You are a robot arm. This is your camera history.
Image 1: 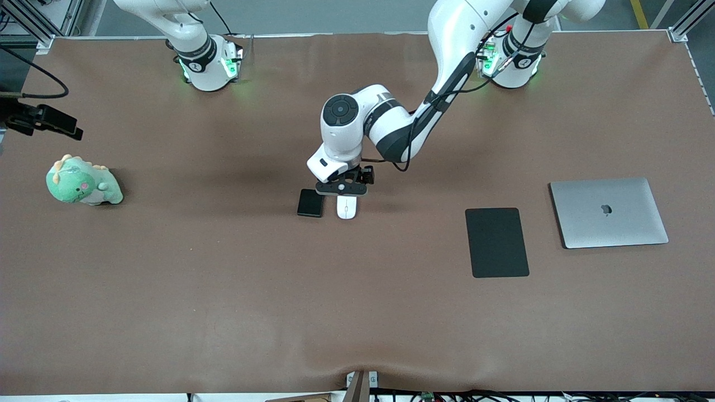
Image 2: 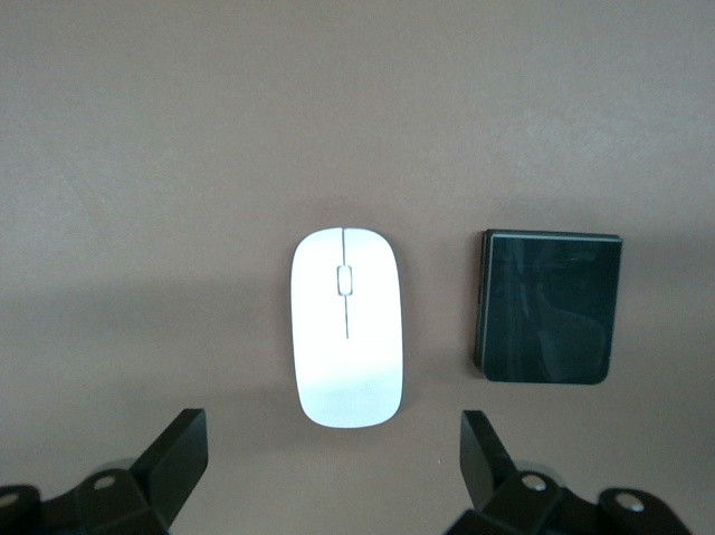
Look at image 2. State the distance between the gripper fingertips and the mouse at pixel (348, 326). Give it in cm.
6.3 cm
